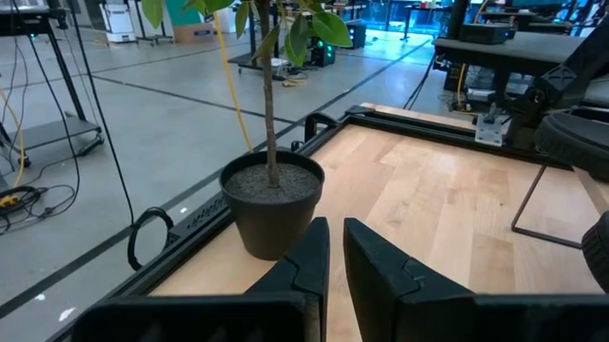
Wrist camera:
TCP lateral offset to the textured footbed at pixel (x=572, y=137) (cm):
22 to the right
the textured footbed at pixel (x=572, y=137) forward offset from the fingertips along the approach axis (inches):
7
